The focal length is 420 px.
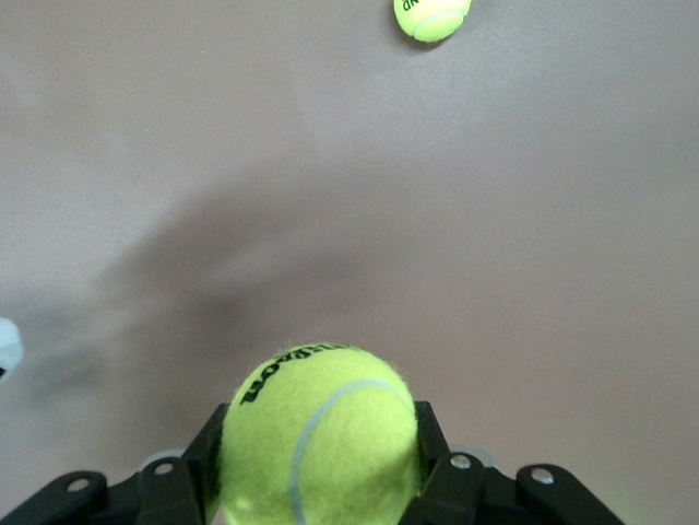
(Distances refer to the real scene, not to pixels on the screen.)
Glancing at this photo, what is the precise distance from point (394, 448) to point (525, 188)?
39.2 cm

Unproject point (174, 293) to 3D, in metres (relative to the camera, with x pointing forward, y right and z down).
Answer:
(0.518, -0.219, 0.036)

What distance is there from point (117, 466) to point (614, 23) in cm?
81.8

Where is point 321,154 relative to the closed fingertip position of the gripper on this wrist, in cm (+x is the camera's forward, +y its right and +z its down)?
(28.9, -2.2, -17.7)

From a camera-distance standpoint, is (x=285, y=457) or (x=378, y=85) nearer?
(x=285, y=457)

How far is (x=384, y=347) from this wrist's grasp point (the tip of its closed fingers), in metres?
0.363

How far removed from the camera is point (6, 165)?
0.480 m

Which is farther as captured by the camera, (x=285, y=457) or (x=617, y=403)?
(x=617, y=403)

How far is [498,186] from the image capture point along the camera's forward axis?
451 millimetres

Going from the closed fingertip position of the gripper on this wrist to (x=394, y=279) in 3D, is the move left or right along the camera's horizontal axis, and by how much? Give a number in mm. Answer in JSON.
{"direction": "right", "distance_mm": 60}

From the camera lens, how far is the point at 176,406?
57.2cm

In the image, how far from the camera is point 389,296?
499 mm

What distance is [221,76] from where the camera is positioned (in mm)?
435

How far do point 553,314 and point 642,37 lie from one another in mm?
292

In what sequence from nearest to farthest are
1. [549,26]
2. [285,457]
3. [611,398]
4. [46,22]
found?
[285,457]
[549,26]
[46,22]
[611,398]

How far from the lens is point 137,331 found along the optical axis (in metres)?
0.539

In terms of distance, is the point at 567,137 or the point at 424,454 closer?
the point at 424,454

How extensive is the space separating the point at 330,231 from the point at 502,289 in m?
0.209

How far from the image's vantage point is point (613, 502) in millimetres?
571

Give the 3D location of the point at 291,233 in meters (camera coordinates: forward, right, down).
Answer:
(0.483, -0.070, -0.035)

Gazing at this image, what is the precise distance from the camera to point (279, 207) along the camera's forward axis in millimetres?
475

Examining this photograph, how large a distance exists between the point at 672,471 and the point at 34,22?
915 mm

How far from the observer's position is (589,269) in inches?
18.58

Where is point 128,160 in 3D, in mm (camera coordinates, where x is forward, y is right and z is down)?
(469, -250, -116)

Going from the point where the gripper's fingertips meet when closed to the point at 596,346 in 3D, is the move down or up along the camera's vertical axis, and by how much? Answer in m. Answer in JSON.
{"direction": "down", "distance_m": 0.038}

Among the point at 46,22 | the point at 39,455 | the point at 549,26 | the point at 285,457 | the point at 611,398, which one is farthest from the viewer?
the point at 39,455

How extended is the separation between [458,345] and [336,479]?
0.419 metres
